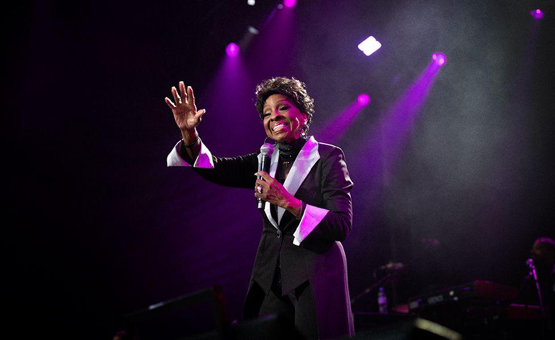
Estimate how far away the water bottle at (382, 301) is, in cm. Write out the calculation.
Edge pixels: (380, 286), (383, 313)
Real size ≈ 36.3 cm
Size in the image = sqrt((383 - 380)^2 + (313 - 286)^2) = 27 px
Focal length ≈ 470 px
Depth = focal length * real size / size in the image = 470 * 36.3 / 27 = 631.9 cm
